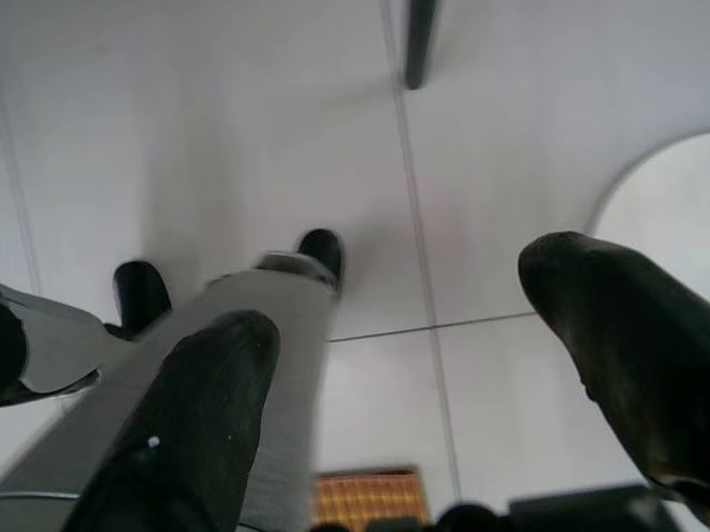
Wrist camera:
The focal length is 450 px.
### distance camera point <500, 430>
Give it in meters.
0.617

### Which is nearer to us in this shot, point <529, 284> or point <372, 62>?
point <529, 284>

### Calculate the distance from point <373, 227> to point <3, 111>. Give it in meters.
0.531

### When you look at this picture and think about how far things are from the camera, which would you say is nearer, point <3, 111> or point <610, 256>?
point <610, 256>

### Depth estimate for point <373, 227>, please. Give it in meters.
0.601

